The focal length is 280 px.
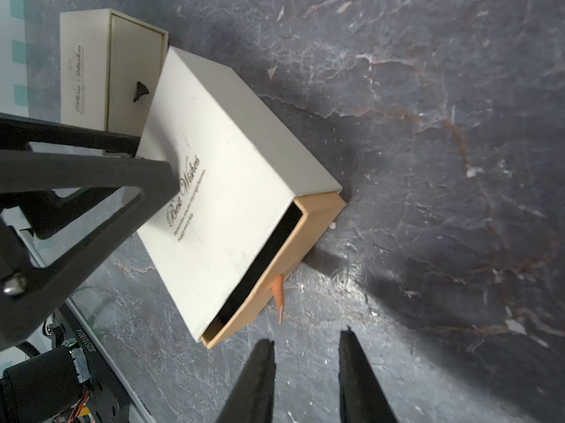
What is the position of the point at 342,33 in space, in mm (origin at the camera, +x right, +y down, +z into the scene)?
(24, -65, 105)

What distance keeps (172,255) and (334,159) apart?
86mm

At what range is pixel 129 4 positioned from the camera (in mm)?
195

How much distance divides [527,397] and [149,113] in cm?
18.1

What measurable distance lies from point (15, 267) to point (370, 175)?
0.414ft

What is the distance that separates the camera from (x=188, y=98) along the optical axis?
12.0 cm

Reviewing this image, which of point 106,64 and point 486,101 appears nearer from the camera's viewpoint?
point 486,101

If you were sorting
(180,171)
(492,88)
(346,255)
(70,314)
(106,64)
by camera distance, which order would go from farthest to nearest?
(70,314), (106,64), (180,171), (346,255), (492,88)

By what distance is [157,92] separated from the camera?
0.139 m

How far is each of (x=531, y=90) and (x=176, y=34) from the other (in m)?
0.173

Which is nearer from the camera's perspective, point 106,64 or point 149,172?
point 149,172

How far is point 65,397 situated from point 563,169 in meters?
0.446

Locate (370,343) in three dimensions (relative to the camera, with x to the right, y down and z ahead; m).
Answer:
(0.032, 0.045, 0.101)

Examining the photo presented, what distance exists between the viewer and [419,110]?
90 mm

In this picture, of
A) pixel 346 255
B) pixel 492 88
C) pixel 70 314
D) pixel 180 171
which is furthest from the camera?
pixel 70 314

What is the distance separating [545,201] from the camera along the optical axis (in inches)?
2.86

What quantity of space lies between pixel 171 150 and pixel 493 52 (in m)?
0.129

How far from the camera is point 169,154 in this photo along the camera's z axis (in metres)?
0.136

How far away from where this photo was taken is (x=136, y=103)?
0.183 meters

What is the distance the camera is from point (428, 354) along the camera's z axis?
3.55 inches

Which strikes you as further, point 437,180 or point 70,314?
point 70,314

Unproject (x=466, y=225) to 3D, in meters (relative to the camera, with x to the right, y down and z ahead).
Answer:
(0.058, 0.004, 0.084)

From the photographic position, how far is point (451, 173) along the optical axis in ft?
0.281
